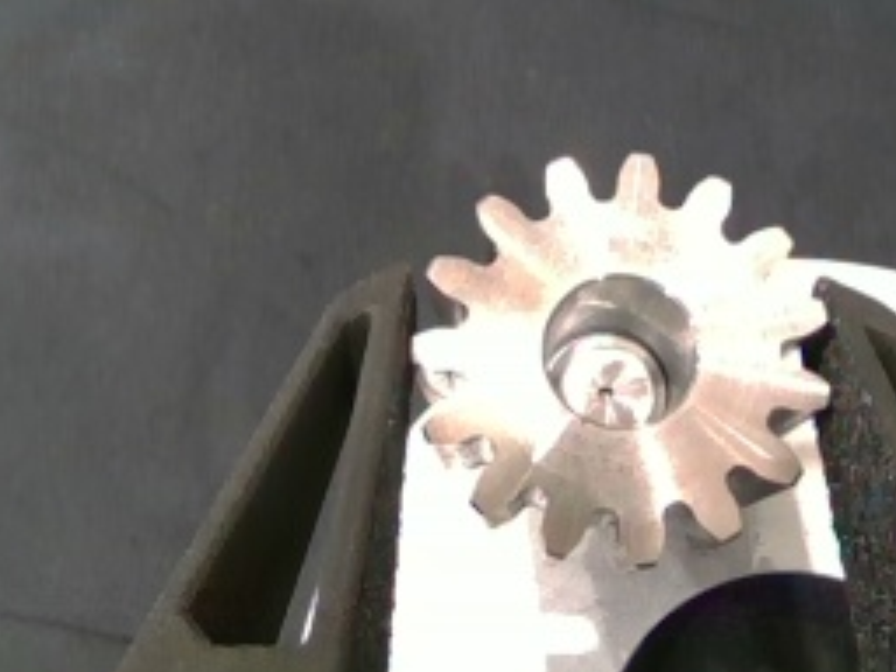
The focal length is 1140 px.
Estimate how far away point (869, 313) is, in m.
0.112
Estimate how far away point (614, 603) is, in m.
0.158
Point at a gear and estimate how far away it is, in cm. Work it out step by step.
Pixel: (621, 386)
Opposite edges: (422, 368), (789, 352)
Apparent span = √((789 - 422)² + (368 - 352)²) = 367 px
Actual span ≈ 3.4 cm
Distance from the camera = focal length × actual span / apparent span = 1140 × 3.4 / 367 = 10.6 cm
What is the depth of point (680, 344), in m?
0.110
